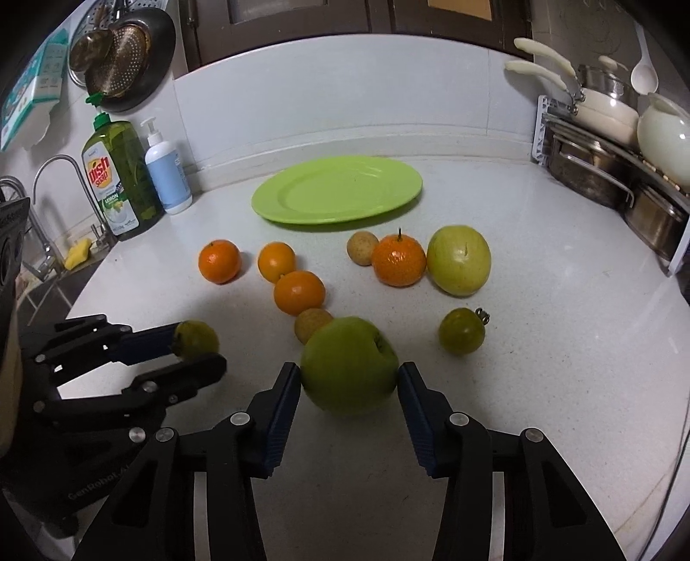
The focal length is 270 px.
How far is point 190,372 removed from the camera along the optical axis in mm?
110

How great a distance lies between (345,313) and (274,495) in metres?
0.129

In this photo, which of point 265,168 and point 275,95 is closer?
point 275,95

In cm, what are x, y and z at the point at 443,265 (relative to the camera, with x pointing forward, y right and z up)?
(17.0, 6.4, 2.1)

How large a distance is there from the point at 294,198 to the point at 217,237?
0.113m

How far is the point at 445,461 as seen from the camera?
0.205 feet

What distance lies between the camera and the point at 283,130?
40.0 centimetres

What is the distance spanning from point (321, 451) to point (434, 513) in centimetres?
6.8

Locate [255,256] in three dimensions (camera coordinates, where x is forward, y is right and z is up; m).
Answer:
(0.254, -0.094, 0.041)

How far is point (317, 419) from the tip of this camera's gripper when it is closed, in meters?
0.038

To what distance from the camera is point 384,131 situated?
41.9cm

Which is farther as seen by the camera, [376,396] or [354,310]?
[354,310]

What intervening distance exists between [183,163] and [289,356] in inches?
18.84

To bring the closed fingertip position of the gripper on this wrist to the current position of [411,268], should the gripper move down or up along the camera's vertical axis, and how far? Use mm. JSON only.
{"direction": "up", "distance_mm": 56}

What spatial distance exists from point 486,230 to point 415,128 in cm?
29.6

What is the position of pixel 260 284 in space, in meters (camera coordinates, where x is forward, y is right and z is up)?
(0.223, -0.077, 0.011)

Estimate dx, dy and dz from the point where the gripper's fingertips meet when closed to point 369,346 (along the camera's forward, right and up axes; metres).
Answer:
(-0.015, 0.008, 0.015)

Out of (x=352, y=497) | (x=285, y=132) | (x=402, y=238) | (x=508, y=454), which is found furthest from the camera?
(x=285, y=132)

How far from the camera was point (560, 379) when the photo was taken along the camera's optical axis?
0.129 metres

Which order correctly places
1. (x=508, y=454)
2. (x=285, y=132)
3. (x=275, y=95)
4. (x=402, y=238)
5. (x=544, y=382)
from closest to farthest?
(x=508, y=454) < (x=544, y=382) < (x=402, y=238) < (x=275, y=95) < (x=285, y=132)

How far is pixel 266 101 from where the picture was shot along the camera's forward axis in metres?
0.355

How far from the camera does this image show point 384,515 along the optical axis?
96 mm

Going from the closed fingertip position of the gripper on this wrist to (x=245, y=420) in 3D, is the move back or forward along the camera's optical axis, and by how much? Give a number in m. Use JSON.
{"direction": "back", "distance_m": 0.055}

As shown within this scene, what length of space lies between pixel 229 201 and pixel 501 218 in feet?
1.291

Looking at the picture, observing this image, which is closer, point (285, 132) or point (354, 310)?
point (354, 310)

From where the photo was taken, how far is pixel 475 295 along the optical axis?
189 mm

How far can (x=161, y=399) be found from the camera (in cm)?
9.0
